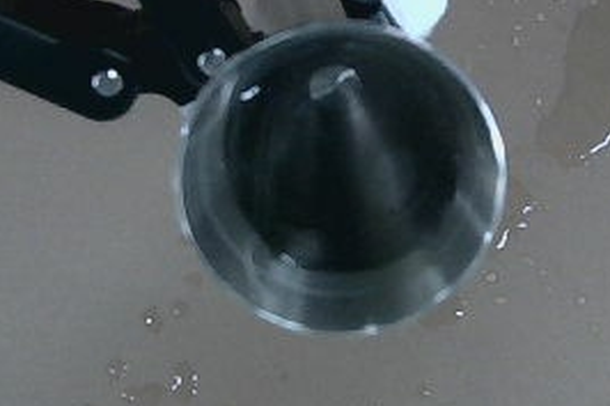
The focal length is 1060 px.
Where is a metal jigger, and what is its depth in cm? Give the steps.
Pixel: (340, 184)
Endpoints: (177, 176), (503, 176)
Span in the image = 503 - 177 = 326 px
Real span ≈ 4.8 cm
Depth = focal length * real span / span in the image = 1060 * 4.8 / 326 = 15.6 cm
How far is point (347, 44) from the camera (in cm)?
15.7
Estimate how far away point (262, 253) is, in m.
0.168
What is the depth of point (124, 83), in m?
0.196
